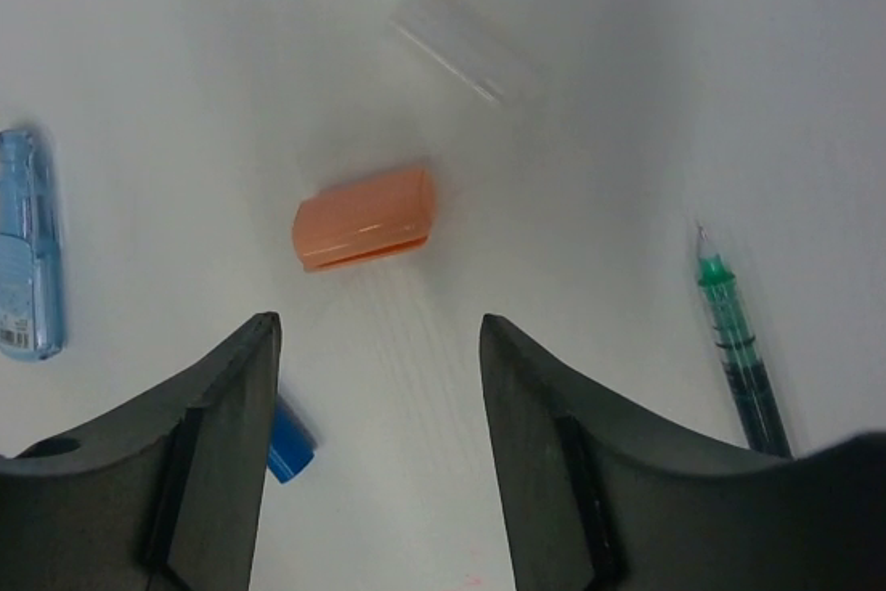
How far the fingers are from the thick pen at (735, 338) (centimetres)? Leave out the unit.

9.5

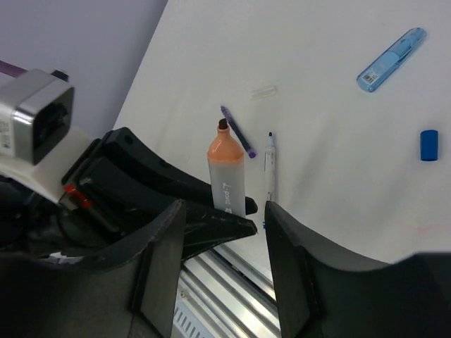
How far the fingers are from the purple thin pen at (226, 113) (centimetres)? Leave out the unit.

33.2

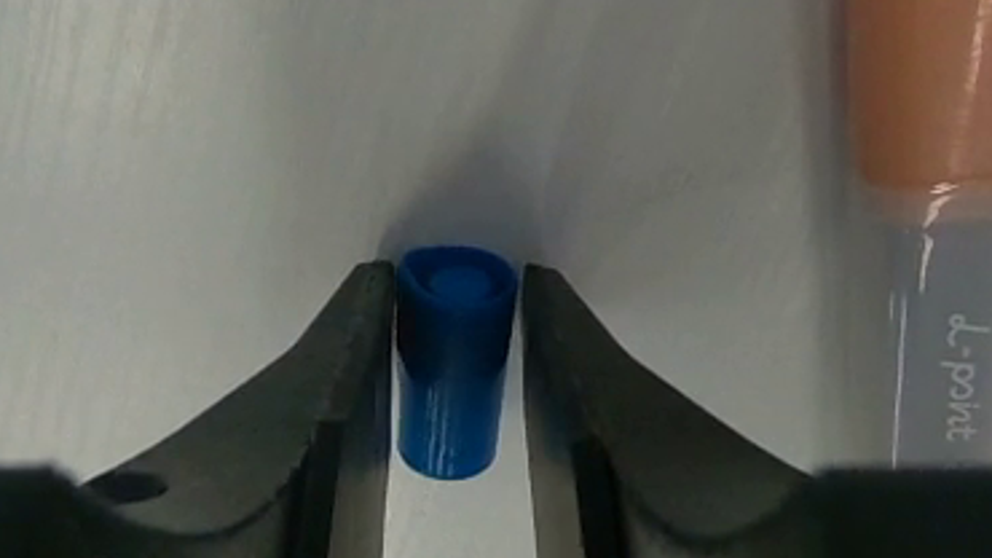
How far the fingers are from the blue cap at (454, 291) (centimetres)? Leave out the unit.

1.1

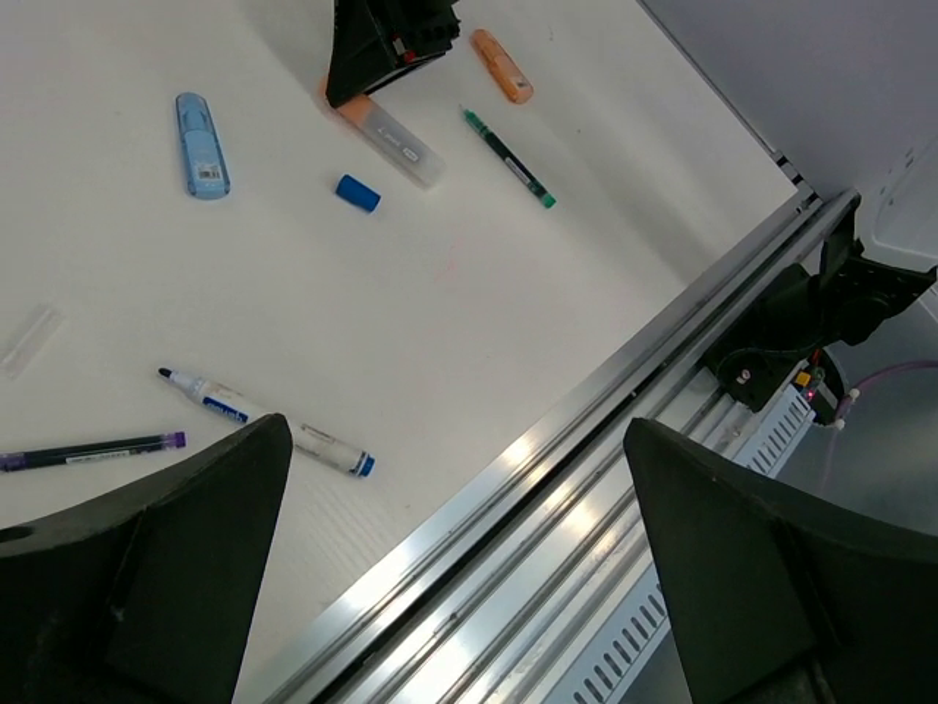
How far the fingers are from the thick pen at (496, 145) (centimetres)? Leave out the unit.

41.6

